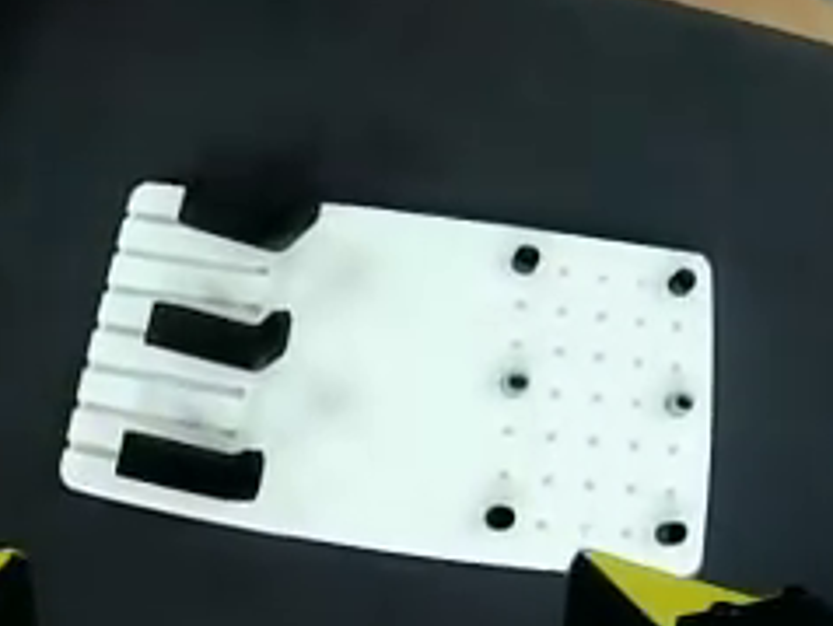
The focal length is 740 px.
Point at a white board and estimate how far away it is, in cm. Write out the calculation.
Position in the image: (393, 431)
Edge pixels: (376, 547), (419, 218)
Size in the image = √((419 − 376)² + (547 − 218)²) = 332 px
Actual size ≈ 15.5 cm
Depth = focal length × actual size ÷ size in the image = 740 × 15.5 ÷ 332 = 34.5 cm
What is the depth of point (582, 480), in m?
0.31
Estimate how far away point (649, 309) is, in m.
0.33
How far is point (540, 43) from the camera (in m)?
0.40
